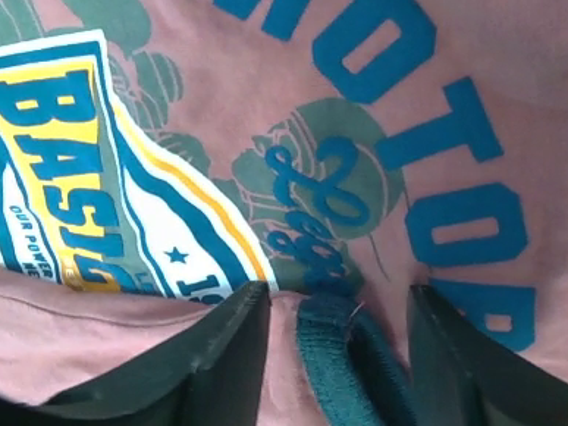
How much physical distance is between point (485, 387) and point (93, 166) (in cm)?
13.9

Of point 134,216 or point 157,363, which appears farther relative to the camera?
point 134,216

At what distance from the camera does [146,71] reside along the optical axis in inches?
6.05

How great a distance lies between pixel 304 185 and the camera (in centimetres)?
14.7

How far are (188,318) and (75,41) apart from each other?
0.283 feet

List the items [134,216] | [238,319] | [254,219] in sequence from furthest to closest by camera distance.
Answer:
[134,216]
[254,219]
[238,319]

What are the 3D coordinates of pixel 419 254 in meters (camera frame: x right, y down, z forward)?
(0.034, 0.010, 0.141)

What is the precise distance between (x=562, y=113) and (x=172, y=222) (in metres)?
0.112

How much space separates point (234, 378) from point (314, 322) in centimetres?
4.7

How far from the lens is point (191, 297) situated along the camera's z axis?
0.612 feet

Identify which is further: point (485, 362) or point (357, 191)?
point (357, 191)

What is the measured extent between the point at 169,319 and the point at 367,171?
3.48 inches

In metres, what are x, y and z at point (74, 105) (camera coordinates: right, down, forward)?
(-0.059, -0.031, 0.171)

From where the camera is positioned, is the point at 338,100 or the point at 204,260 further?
the point at 204,260

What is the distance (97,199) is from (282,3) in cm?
9.1

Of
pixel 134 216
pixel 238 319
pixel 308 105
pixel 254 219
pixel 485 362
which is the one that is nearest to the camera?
pixel 485 362

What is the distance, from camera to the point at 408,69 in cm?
12.1

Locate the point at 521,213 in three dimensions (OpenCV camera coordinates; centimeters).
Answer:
(5.3, 0.0, 12.4)

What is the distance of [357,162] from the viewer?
0.451 ft

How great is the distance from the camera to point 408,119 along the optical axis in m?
0.127

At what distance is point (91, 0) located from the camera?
0.150 m

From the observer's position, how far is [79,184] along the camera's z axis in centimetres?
18.5

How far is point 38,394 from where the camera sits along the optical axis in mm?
255
